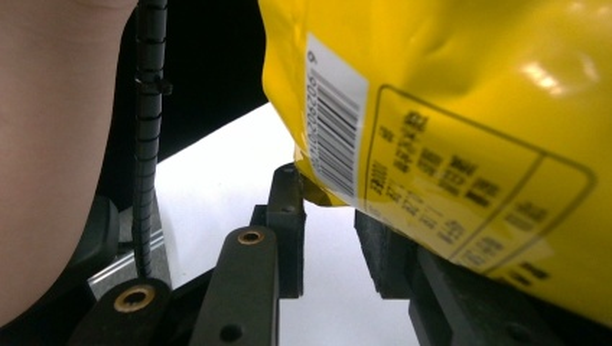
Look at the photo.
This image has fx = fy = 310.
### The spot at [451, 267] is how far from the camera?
About 64 mm.

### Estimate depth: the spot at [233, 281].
About 61 mm.

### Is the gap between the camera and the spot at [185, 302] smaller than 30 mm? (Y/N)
N.

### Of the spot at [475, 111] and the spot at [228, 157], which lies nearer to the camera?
The spot at [475, 111].

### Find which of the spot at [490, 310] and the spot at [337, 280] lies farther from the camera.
The spot at [337, 280].

